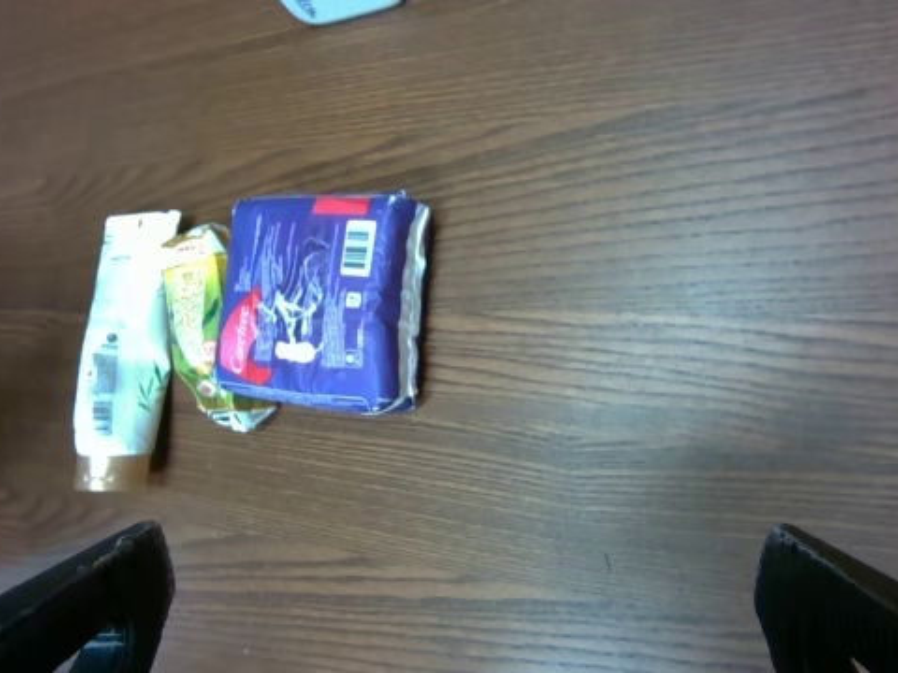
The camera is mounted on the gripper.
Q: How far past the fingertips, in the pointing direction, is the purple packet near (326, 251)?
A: about 10.9 inches
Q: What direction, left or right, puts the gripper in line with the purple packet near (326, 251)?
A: left
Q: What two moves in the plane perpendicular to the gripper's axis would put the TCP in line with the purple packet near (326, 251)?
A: left 3.2 inches and down 1.3 inches
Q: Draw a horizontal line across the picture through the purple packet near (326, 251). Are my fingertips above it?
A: no
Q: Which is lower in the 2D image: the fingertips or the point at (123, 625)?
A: the point at (123, 625)
